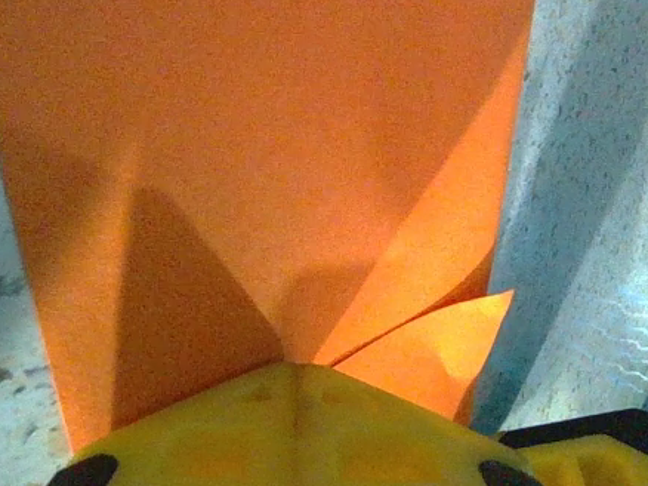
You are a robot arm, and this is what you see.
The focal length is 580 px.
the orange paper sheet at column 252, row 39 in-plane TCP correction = left by 1 centimeter, up by 6 centimeters
